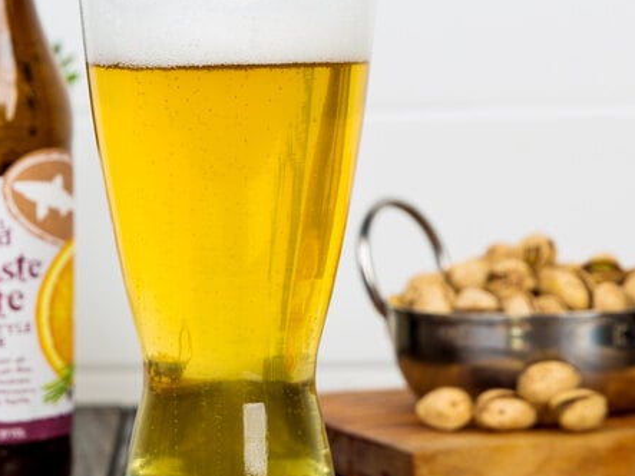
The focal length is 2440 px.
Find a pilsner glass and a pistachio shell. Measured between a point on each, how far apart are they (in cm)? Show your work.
Pilsner glass: at (228, 227), depth ≈ 65.5 cm
Pistachio shell: at (546, 380), depth ≈ 82.8 cm
Offset in the image plane ≈ 11.9 cm
Depth offset = 82.8 − 65.5 = 17.3 cm
Straight-line distance = √(offset in the image plane² + depth offset²) = √(11.9² + 17.3²) = 21.0 cm
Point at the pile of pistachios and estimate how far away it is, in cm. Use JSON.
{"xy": [528, 283], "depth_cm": 87.1}
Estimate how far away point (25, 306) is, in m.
0.79
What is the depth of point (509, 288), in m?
0.86
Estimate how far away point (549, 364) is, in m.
0.83
